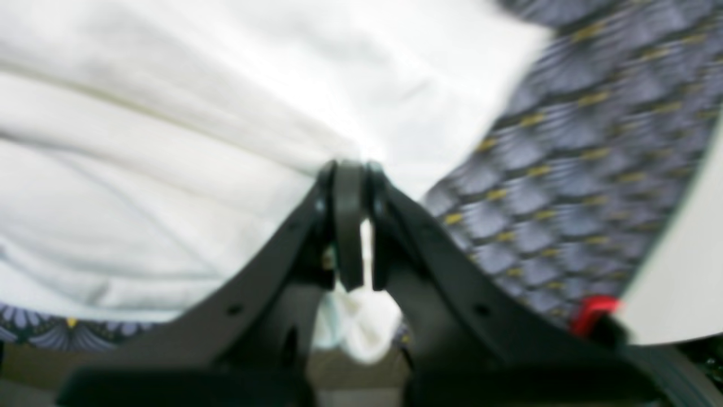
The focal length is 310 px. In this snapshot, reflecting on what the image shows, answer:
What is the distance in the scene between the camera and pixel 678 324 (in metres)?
0.31

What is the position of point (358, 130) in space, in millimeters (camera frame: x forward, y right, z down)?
(119, -1, -28)

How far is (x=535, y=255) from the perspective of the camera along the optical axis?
18.9 cm

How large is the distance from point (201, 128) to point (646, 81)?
0.21 meters

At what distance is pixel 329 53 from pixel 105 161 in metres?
0.08

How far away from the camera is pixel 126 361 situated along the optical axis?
0.05 m

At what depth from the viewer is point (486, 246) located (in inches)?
6.87

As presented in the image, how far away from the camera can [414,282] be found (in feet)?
0.25

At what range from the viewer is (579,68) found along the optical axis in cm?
14.2

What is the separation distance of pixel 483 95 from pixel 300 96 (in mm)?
80

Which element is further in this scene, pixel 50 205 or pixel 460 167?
pixel 460 167

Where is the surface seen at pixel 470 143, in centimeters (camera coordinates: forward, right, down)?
(14.2, 5.0, -2.8)

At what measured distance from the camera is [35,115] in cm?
9.0

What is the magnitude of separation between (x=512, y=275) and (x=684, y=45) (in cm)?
14.7

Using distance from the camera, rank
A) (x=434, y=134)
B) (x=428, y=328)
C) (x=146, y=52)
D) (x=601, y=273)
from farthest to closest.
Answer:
(x=601, y=273)
(x=434, y=134)
(x=146, y=52)
(x=428, y=328)

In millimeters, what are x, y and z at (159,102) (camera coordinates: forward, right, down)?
(100, -66, -33)

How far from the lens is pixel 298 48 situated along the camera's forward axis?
0.11 meters

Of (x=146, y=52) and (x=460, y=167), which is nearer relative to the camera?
(x=146, y=52)

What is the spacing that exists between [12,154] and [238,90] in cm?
7.0

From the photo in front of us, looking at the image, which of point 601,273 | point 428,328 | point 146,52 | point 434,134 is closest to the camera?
point 428,328

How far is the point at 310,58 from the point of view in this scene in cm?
11.1

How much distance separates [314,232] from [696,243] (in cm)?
32.8

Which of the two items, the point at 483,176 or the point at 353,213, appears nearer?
the point at 353,213
